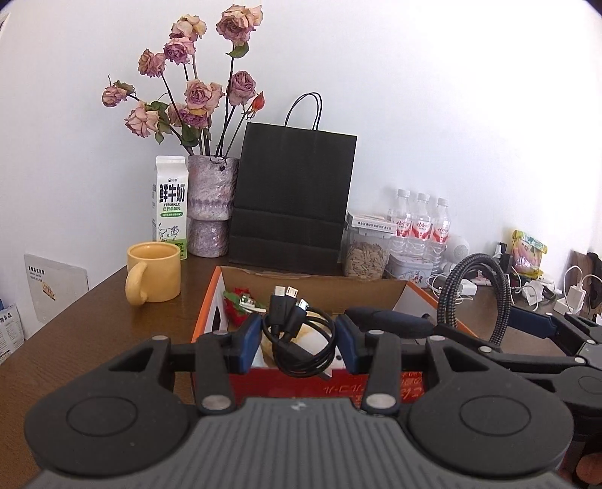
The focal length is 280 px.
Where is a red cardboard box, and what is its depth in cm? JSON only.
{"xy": [205, 320], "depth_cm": 27.5}
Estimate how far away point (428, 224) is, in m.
0.700
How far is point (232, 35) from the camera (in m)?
0.365
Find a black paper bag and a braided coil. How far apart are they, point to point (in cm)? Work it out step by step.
Black paper bag: at (294, 196), depth ≈ 61.7 cm
Braided coil: at (476, 289), depth ≈ 63.1 cm
Gap in the image plane ≈ 52.7 cm
Depth gap = 63.1 - 61.7 = 1.4 cm
Distance = sqrt(gap in the image plane^2 + depth gap^2) = sqrt(52.7^2 + 1.4^2) = 52.7 cm
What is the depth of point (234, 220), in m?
0.630
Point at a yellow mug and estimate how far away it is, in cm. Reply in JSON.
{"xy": [154, 276], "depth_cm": 39.8}
